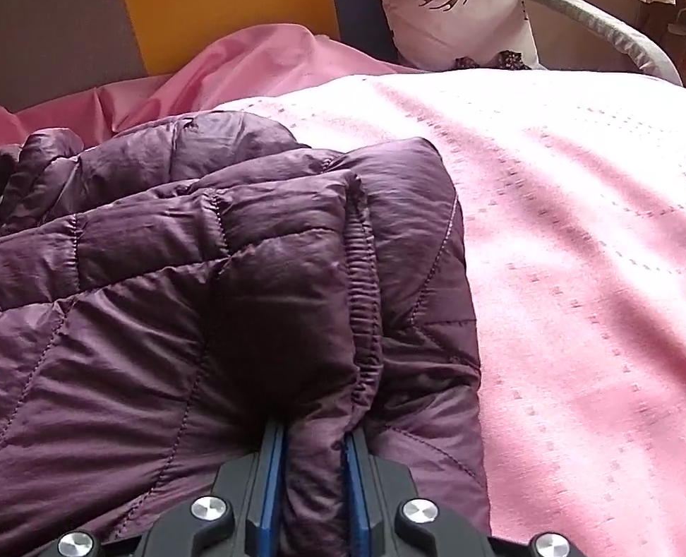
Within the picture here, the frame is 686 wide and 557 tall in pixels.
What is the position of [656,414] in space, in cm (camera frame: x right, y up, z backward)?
(12.4, -4.9, -13.1)

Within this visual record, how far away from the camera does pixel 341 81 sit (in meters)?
0.29

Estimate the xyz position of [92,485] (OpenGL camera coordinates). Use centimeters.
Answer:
(-6.9, -5.6, -9.5)

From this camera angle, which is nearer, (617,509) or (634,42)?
(617,509)

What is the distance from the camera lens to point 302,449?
10.0 cm

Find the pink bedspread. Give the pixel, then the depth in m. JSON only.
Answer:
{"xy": [629, 274], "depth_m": 0.171}

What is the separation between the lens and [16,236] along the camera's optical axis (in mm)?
147

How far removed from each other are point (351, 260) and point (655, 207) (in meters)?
0.19

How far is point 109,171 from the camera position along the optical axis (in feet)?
0.62

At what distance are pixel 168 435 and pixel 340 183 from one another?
0.308 feet

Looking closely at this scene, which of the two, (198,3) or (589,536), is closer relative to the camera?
(589,536)

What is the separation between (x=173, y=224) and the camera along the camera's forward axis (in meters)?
0.14

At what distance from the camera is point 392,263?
131 millimetres

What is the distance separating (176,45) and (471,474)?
84.9 centimetres

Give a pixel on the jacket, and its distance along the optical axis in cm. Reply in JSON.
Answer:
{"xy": [100, 344], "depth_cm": 11.6}

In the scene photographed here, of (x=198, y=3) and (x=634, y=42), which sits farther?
(x=198, y=3)

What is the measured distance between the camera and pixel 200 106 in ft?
2.12

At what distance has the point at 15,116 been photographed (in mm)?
626

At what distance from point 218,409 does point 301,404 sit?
25mm
